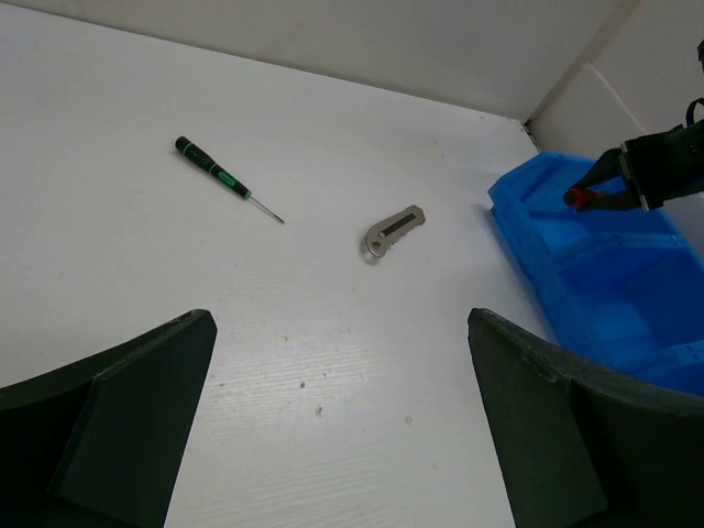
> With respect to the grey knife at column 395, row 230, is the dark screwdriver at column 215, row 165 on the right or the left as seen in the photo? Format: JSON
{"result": "left"}
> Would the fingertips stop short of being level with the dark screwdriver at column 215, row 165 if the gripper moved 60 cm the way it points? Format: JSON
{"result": false}
